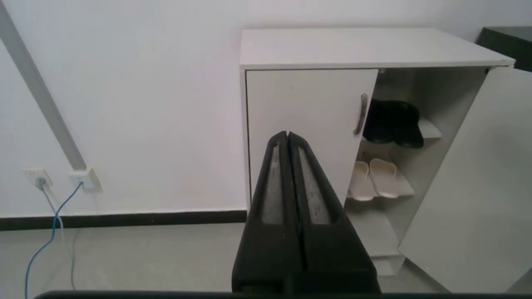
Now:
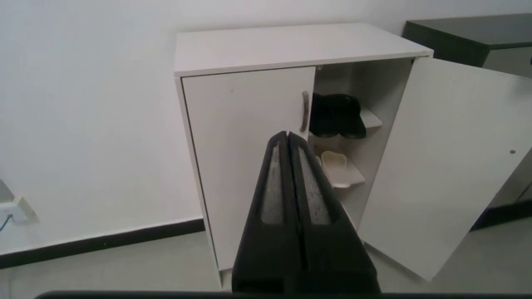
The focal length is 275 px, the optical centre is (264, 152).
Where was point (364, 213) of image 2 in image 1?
[410, 228]
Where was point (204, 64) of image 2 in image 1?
[269, 60]
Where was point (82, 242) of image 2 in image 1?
[135, 215]
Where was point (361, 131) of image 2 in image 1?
[417, 141]
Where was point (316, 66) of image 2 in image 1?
[379, 69]
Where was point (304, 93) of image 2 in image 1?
[363, 95]
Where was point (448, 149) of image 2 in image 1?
[519, 169]
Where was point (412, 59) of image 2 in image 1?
[487, 68]
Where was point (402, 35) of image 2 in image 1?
[477, 42]
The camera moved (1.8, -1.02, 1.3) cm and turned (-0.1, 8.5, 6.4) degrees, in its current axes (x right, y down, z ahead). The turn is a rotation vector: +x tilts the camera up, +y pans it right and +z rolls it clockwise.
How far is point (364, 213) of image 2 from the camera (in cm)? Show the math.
Match in image 1: (410, 228)
Lens distortion: small
With the camera's turn undone = (410, 228) rotated by (0.1, -8.5, -6.4) degrees = (368, 209)
Disparity in x = 368 − 364 = 4 px, too small to triangulate
Depth by eye ≈ 78.1 cm
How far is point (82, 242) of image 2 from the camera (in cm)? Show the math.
Match in image 1: (135, 215)
Lens distortion: small
With the camera's turn undone = (135, 215) rotated by (0.1, -8.5, -6.4) degrees = (90, 237)
Disparity in x = 90 − 82 = 8 px, too small to triangulate
Depth by eye ≈ 89.3 cm
